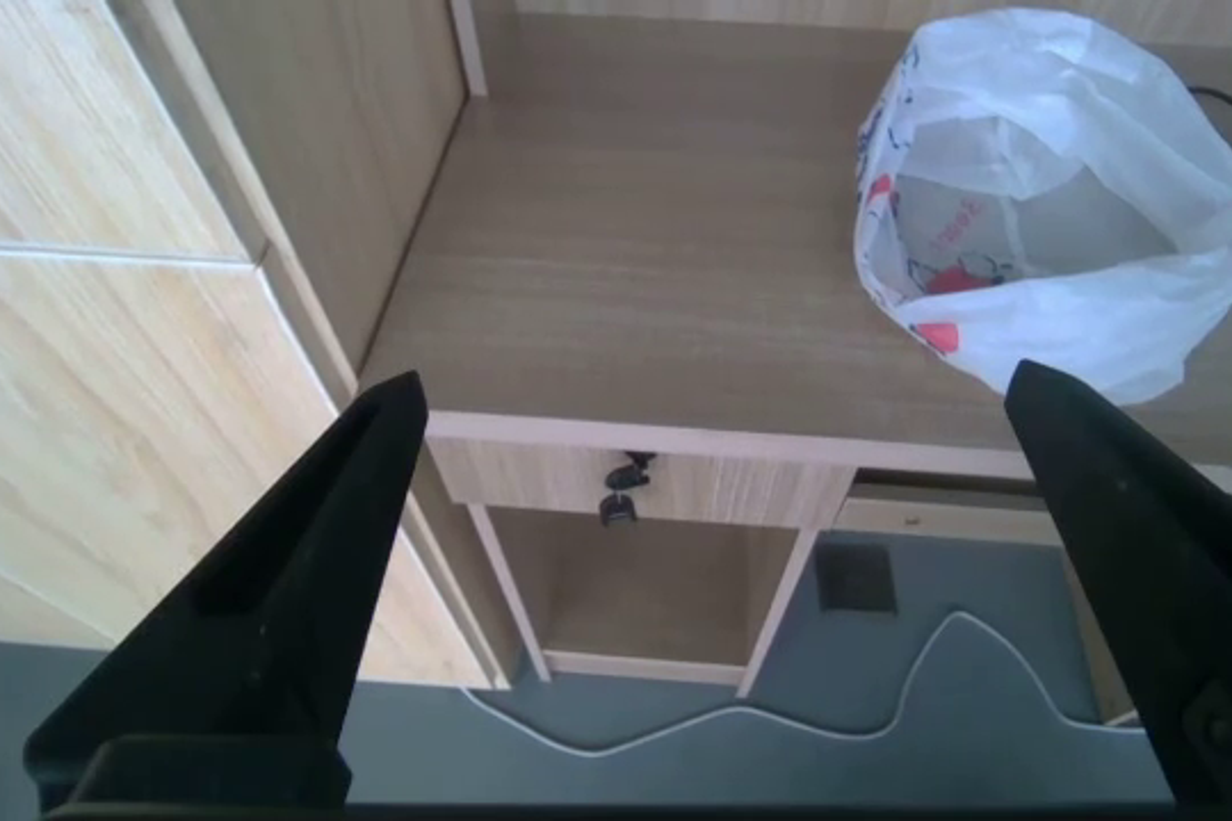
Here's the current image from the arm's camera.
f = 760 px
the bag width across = 24.4 cm.
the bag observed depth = 56.0 cm.
